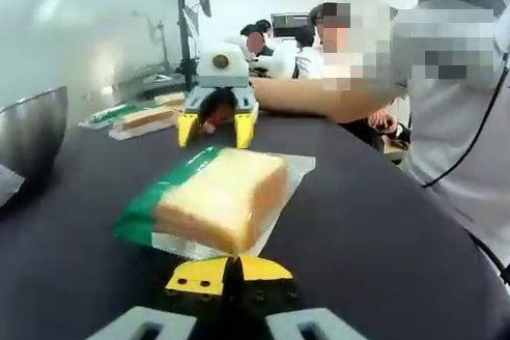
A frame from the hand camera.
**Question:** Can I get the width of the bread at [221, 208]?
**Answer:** 68mm

